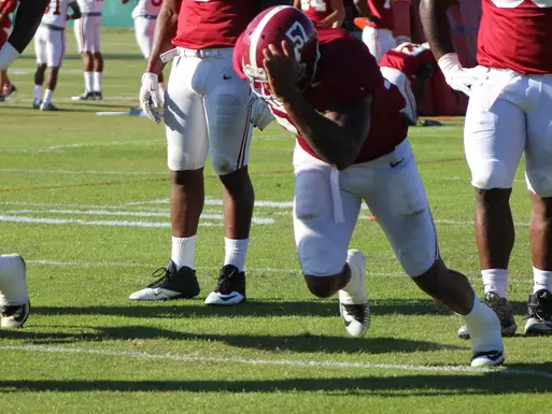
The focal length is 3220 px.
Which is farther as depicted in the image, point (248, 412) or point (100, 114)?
point (100, 114)

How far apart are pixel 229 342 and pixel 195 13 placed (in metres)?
3.00

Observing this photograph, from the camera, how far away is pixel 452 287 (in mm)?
12412

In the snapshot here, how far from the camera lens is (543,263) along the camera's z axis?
1460cm

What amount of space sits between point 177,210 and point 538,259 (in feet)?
8.60

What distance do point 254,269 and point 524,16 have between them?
4.07m

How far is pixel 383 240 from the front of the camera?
66.2 ft

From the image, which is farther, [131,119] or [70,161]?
[131,119]

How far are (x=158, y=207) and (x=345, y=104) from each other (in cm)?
1141

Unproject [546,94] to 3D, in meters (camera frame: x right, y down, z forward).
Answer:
(1.20, -0.50, 14.26)

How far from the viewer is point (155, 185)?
84.3 feet

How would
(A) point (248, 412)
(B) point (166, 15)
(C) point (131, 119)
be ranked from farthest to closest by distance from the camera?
(C) point (131, 119), (B) point (166, 15), (A) point (248, 412)

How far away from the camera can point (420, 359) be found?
13246 mm

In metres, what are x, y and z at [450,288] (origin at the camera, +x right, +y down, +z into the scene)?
(0.67, 0.31, 12.41)

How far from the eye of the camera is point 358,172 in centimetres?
1232

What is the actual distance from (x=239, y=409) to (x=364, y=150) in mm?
1296

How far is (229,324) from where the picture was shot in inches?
588

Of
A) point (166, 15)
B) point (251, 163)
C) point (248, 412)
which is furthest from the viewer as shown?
point (251, 163)

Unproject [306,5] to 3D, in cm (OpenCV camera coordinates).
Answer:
(38, -253, 4040)

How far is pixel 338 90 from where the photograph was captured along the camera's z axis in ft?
38.7

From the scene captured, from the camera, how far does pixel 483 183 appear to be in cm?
1439

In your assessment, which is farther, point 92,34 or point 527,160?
point 92,34

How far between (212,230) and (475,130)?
696 centimetres
